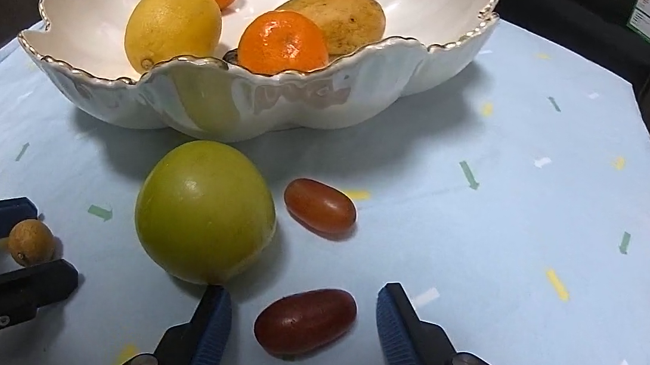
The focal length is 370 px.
Operator: Along whichever side is longest, how long is the dark red oblong fruit at pixel [296, 325]?
Robot: about 3.3 centimeters
Operator: So which is further, the dark red oblong fruit at pixel [296, 325] or the white scalloped bowl?
Robot: the white scalloped bowl
